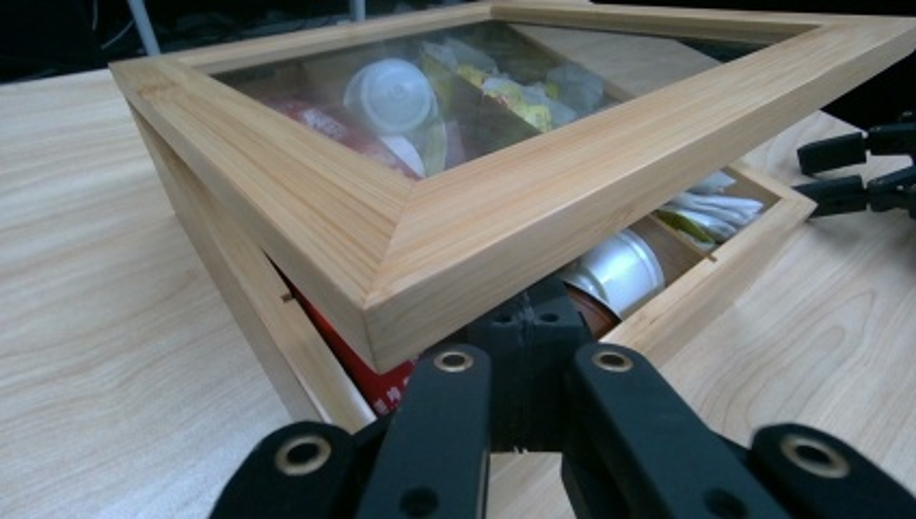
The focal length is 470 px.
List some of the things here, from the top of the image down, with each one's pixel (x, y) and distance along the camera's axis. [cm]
yellow packet: [677, 221], 20.2 cm
red packet: [383, 392], 13.2 cm

